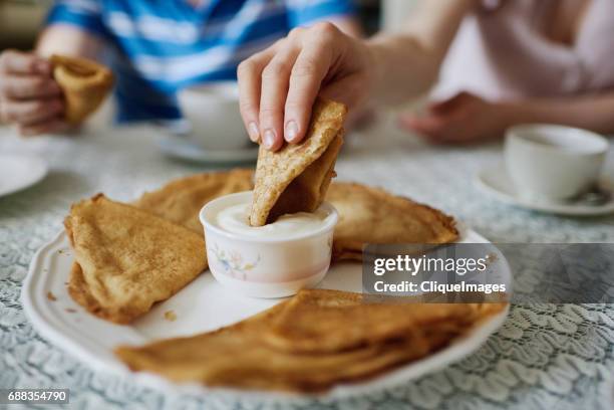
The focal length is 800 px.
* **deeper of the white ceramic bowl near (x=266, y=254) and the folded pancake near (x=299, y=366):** white ceramic bowl
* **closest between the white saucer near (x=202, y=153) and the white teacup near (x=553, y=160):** white teacup
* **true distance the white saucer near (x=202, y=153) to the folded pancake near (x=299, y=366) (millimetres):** 419
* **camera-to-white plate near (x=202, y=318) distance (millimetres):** 491
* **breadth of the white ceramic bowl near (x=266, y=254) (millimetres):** 78
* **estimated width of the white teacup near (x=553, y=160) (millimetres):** 84
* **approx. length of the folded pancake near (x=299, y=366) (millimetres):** 192
